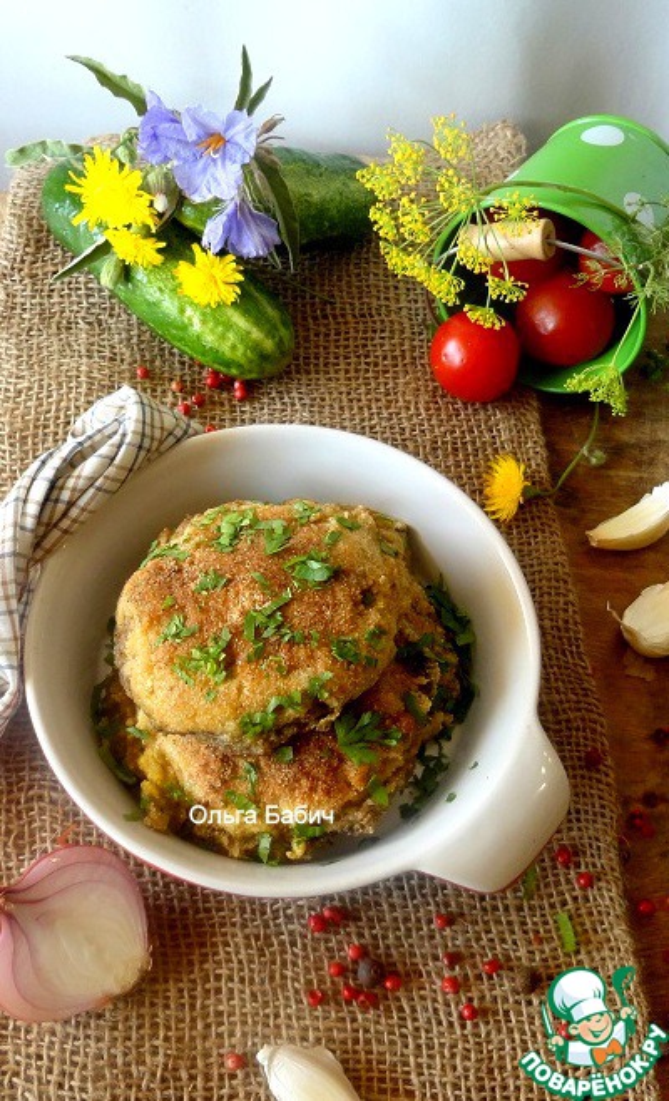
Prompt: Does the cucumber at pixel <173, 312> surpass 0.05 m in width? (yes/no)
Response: no

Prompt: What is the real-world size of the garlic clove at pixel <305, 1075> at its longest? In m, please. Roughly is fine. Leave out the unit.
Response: 0.03

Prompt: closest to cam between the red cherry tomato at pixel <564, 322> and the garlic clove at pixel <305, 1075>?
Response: garlic clove

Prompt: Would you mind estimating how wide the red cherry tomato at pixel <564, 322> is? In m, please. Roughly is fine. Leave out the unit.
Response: 0.03

